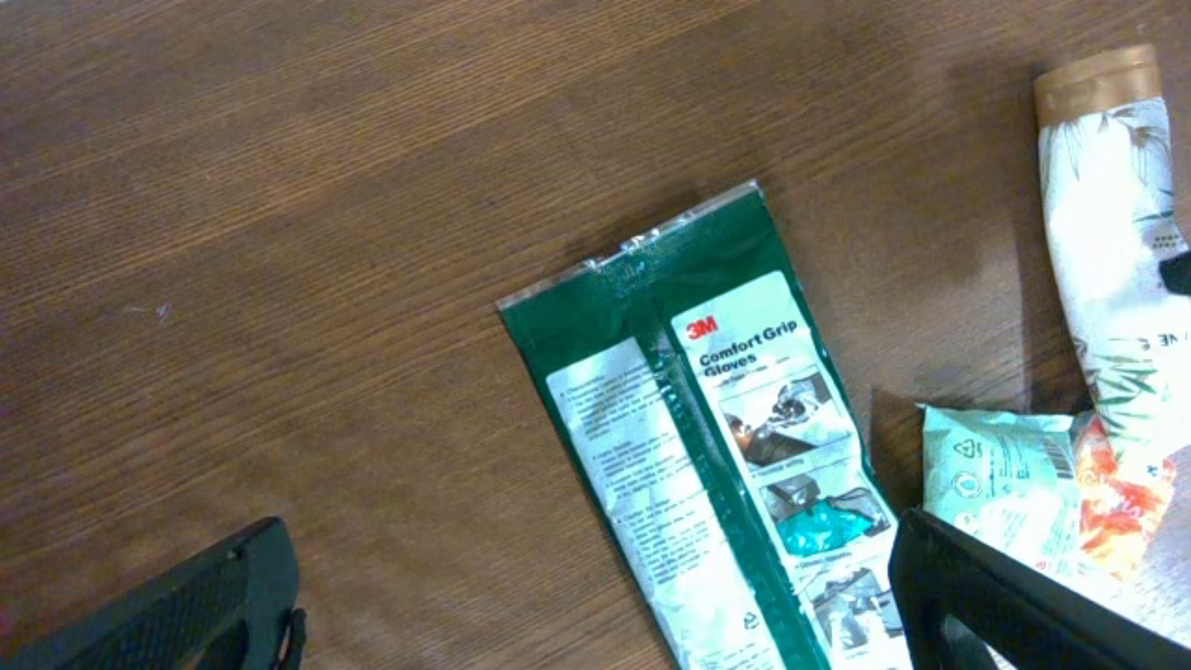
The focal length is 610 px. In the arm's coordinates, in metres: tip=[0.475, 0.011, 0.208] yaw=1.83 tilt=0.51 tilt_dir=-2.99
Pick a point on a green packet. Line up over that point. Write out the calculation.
Green packet: at (689, 384)
Spot straight below the gripper: (570, 424)
Error right in the image ≈ 0.059 m
Error up in the image ≈ 0.021 m
Image right, in the arm's axes = (cos(yaw), sin(yaw)) = (cos(1.83), sin(1.83)) = (-0.256, 0.967)
Image up, in the arm's axes = (-sin(yaw), cos(yaw)) = (-0.967, -0.256)
Move = error right × image right + error up × image up = 0.059 × (-0.256, 0.967) + 0.021 × (-0.967, -0.256) = (-0.035, 0.052) m
Goal = tip + move = (0.475, 0.011) + (-0.035, 0.052) = (0.440, 0.063) m
Length of the move = √((-0.035)² + 0.052²) = 0.063 m
Lined up before moving (within 0.02 m)? 0.063 ≥ 0.02, so no
